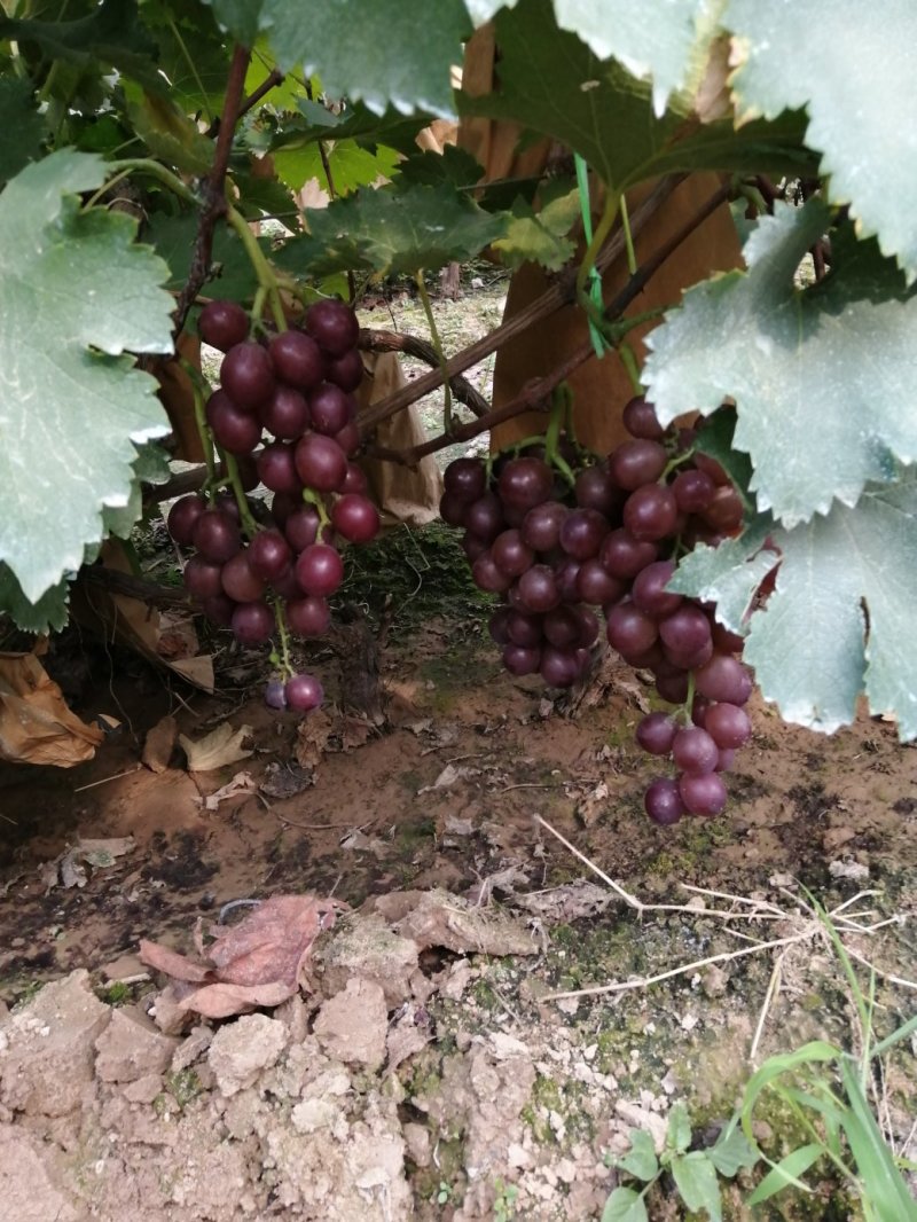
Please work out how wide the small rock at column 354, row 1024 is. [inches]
1.3 inches

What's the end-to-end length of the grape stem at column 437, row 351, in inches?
3.2 inches

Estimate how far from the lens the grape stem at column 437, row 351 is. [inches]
27.5 inches

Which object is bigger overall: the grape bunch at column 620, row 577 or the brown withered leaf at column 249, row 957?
the grape bunch

